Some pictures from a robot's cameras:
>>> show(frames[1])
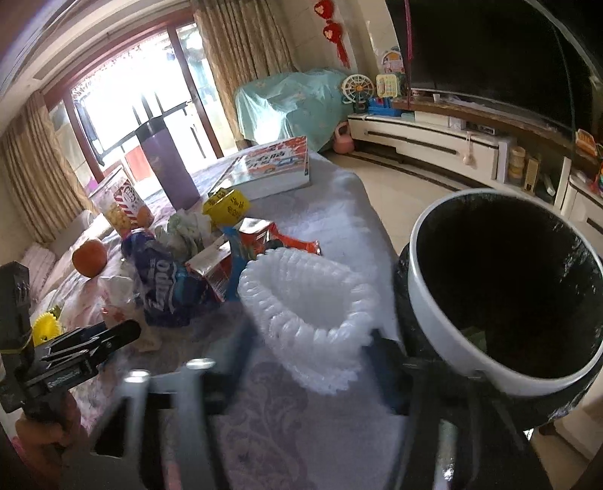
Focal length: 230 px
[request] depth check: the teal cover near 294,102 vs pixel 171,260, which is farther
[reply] The teal cover near 294,102
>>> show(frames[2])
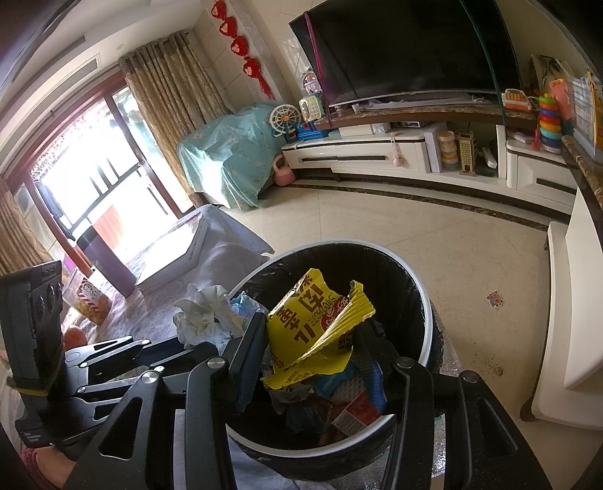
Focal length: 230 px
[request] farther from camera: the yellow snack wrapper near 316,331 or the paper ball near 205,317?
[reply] The paper ball
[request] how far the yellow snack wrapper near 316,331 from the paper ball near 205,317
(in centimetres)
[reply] 8.3 centimetres
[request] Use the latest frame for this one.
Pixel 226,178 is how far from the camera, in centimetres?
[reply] 152.9 centimetres
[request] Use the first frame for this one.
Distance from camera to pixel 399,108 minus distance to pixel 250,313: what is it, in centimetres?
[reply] 98.7 centimetres
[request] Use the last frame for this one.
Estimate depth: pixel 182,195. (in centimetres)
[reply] 219.2 centimetres
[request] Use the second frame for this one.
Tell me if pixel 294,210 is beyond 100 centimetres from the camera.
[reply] Yes
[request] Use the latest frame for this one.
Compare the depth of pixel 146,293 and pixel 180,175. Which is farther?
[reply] Pixel 180,175
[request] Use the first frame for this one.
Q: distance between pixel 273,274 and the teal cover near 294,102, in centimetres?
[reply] 171.5 centimetres
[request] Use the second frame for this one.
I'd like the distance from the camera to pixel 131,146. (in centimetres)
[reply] 164.4 centimetres
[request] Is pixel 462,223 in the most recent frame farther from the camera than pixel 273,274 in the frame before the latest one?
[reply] Yes
